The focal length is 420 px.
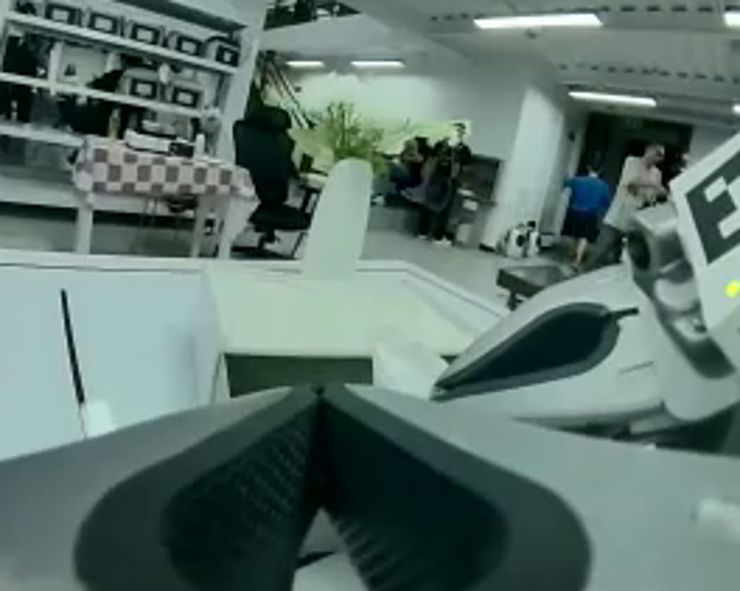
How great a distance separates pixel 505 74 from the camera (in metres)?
4.180

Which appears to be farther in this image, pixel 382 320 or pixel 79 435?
pixel 382 320

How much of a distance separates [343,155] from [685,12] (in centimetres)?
404.8

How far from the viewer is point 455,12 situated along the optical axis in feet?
12.094

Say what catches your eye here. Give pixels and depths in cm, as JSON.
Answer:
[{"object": "box", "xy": [301, 345], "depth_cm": 30.5}]

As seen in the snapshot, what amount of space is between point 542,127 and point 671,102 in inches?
61.59

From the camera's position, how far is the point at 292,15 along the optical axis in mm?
3924

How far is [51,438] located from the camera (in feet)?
0.751

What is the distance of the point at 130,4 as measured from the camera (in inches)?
88.08

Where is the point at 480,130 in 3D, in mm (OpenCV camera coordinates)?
(1278, -1773, 4430)

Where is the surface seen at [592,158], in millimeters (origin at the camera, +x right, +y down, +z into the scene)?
(2817, -1554, 4866)

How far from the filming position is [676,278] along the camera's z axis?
0.156m

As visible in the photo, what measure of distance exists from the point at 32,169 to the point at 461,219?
436.4cm

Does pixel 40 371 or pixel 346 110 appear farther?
pixel 346 110

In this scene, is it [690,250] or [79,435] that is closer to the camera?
[690,250]

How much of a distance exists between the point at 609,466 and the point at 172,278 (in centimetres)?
53.3

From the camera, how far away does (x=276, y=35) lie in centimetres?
393.6

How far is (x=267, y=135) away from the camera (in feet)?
8.478
